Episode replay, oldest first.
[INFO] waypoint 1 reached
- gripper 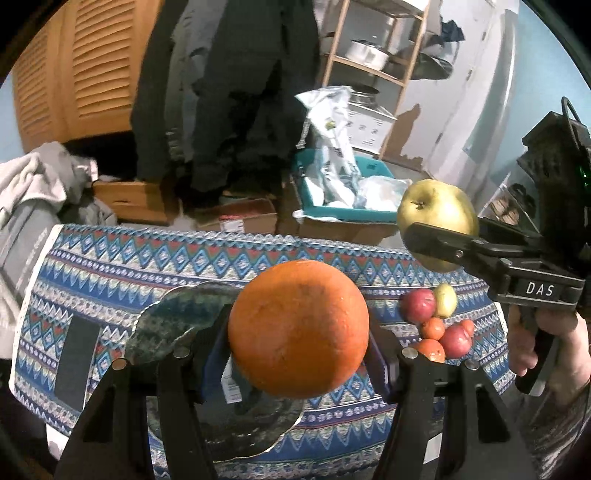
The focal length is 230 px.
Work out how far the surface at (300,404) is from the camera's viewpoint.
21.5 cm

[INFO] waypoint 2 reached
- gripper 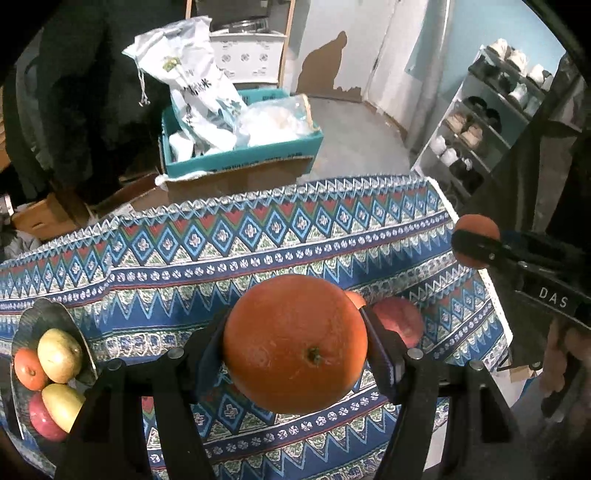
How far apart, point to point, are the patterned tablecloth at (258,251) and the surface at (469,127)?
109.9 cm

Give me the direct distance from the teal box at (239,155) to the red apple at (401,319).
39.1 cm

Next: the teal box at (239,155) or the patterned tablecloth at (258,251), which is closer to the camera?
The patterned tablecloth

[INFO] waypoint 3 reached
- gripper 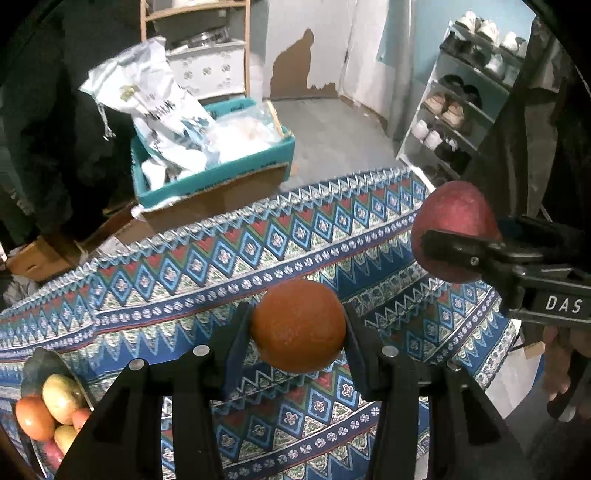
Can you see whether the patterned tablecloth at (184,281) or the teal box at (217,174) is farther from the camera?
The teal box

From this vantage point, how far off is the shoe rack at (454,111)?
66.8 cm

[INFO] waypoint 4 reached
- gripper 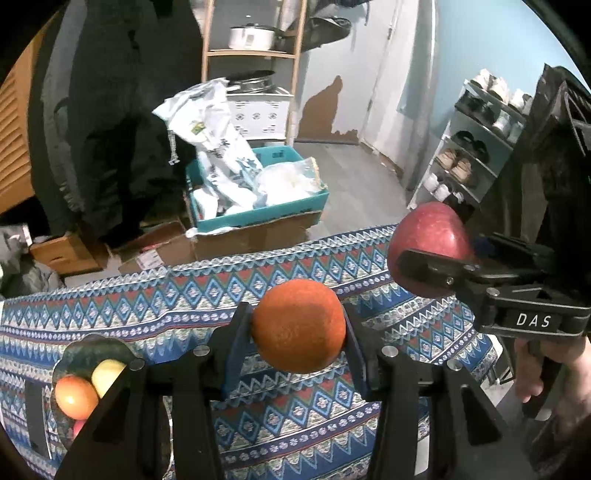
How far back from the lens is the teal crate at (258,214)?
51.6 cm

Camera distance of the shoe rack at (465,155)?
82.2 cm

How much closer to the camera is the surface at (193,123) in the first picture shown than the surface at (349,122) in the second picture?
85.0 cm

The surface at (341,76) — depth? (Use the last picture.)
126.5 cm

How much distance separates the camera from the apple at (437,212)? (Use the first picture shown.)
12.0 cm

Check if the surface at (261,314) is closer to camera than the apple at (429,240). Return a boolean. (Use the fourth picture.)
True

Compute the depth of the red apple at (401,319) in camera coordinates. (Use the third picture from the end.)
21.5 cm

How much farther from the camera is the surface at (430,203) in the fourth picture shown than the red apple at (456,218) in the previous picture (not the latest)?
3.2 cm

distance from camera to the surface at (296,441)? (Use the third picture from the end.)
17.6 cm

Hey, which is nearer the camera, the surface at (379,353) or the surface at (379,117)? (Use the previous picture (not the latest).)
The surface at (379,353)

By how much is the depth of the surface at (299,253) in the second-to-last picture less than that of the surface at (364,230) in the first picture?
33.9 cm

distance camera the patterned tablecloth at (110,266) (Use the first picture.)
30.7 cm

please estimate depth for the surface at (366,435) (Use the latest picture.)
22.3 cm

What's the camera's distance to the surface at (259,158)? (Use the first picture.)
60.5 cm

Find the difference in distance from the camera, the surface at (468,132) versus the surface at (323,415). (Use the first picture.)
98.0 cm

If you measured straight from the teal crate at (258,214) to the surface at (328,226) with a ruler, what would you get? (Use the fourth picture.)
57.4 cm

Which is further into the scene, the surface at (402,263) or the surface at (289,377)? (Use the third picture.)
The surface at (402,263)

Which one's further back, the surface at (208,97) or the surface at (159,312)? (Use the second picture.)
The surface at (208,97)

